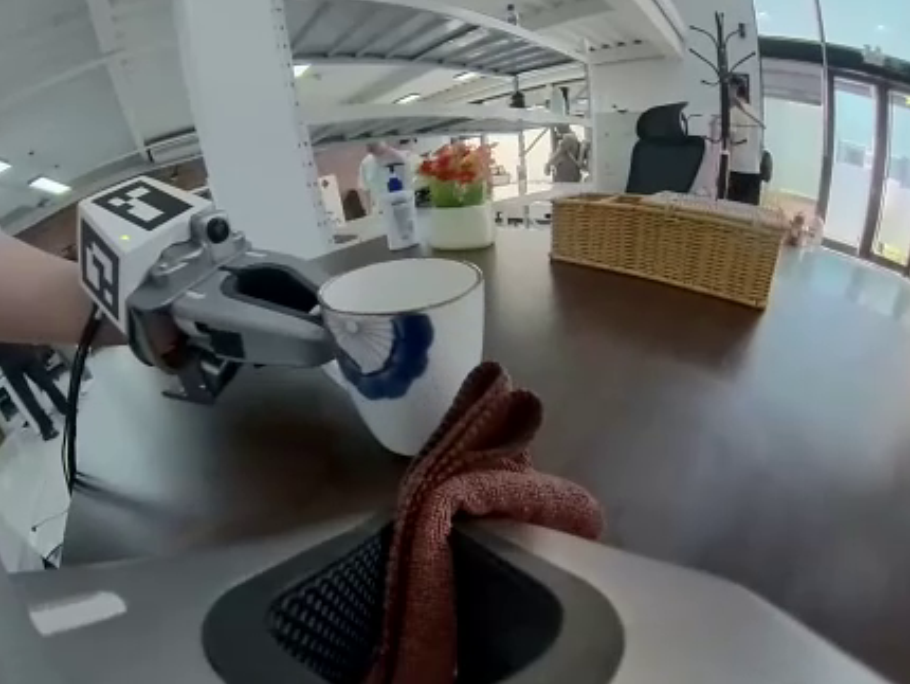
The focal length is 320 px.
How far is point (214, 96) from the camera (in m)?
0.616
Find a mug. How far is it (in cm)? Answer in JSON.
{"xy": [405, 322], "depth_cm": 13.5}
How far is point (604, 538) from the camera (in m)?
0.124
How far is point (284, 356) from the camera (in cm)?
16.8
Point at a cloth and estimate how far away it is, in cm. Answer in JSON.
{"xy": [470, 466], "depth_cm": 10.1}
